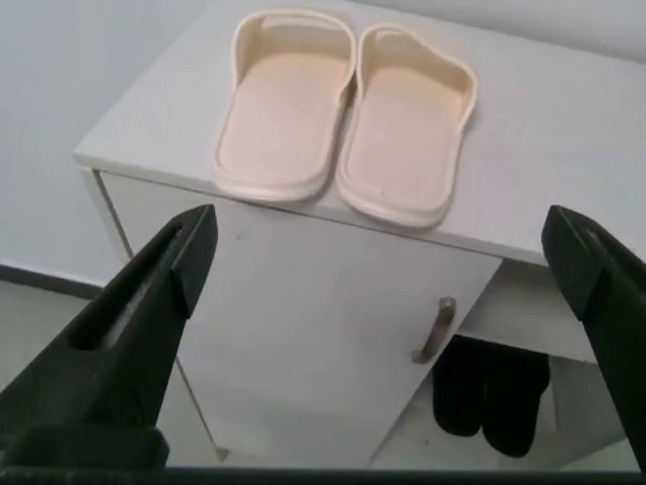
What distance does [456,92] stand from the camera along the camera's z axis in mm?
355

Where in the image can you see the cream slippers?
[399, 135]

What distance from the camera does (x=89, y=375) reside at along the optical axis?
71mm

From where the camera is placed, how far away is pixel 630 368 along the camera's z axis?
8.4cm

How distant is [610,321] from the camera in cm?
9.2
